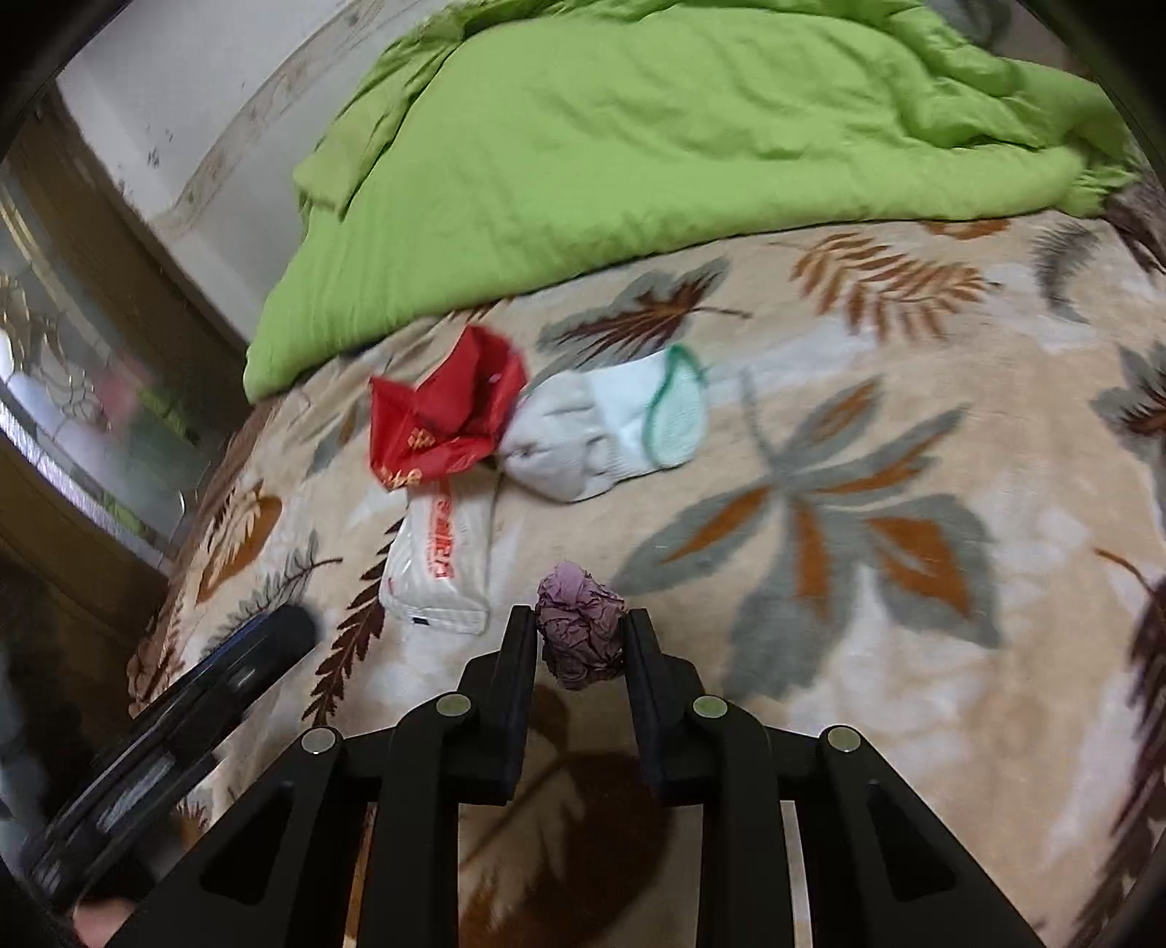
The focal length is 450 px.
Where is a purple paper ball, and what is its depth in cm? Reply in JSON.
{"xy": [581, 633], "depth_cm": 11.7}
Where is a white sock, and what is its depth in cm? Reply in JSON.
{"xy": [605, 431], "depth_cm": 19.6}
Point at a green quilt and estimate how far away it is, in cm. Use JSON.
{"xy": [656, 161], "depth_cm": 31.5}
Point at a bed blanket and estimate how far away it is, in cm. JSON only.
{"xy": [912, 657], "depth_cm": 10.8}
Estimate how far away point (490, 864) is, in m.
0.121
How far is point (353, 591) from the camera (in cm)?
23.4
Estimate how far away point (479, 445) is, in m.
0.186
